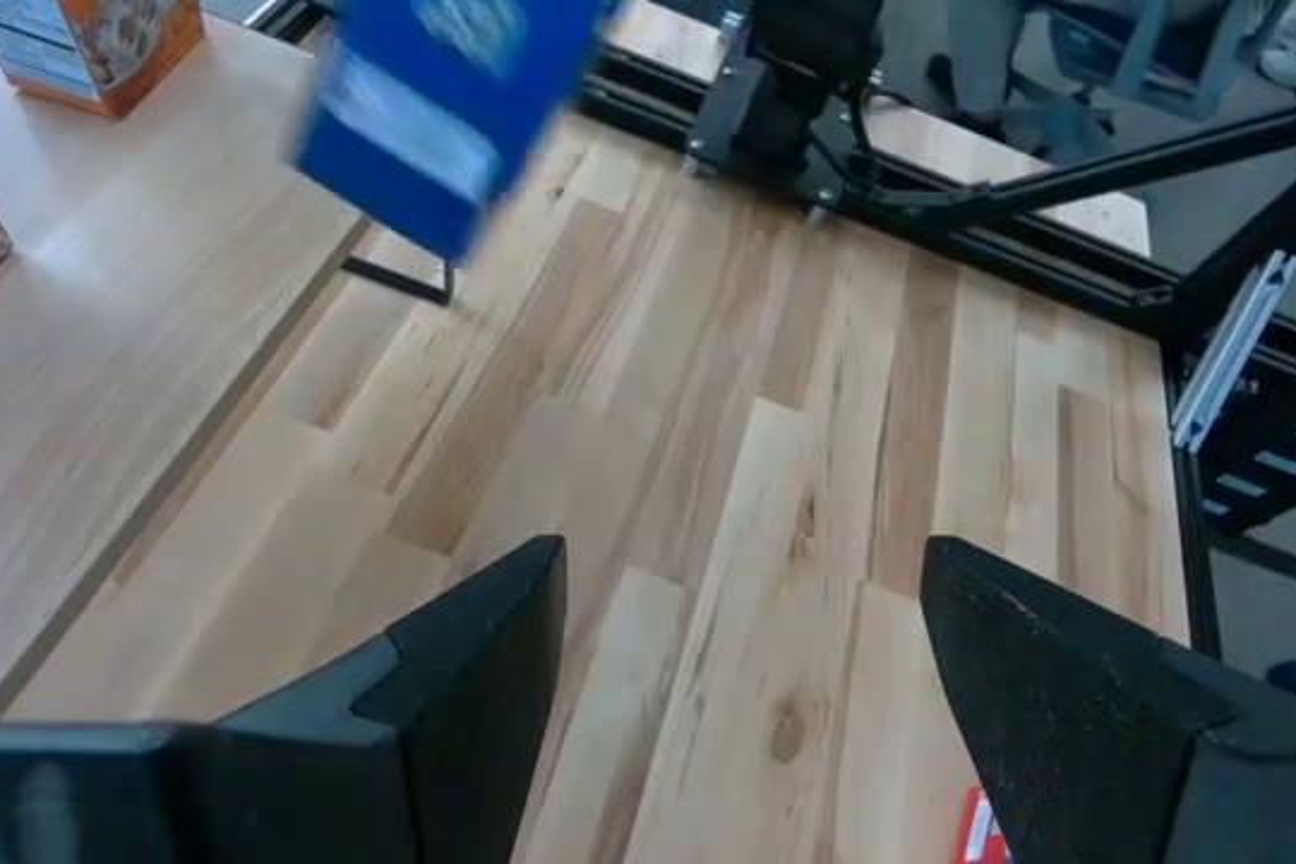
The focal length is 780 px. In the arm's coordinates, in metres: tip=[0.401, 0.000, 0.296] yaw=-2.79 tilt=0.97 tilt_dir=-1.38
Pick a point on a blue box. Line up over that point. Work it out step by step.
Blue box: at (447, 80)
Where the gripper would land: (560, 846)
Gap right in the image ≈ -0.059 m
Gap up in the image ≈ 0.100 m
Image right, in the arm's axes = (cos(yaw), sin(yaw)) = (cos(-2.79), sin(-2.79)) = (-0.939, -0.344)
Image up, in the arm's axes = (-sin(yaw), cos(yaw)) = (0.344, -0.939)
Move = gap right × image right + gap up × image up = -0.059 × (-0.939, -0.344) + 0.100 × (0.344, -0.939) = (0.090, -0.074) m
Target = tip + move = (0.401, 0.000) + (0.090, -0.074) = (0.491, -0.074) m
Distance to move = √(0.090² + (-0.074)²) = 0.117 m
Lined up before the move (within 0.02 m)? 0.117 ≥ 0.02, so no
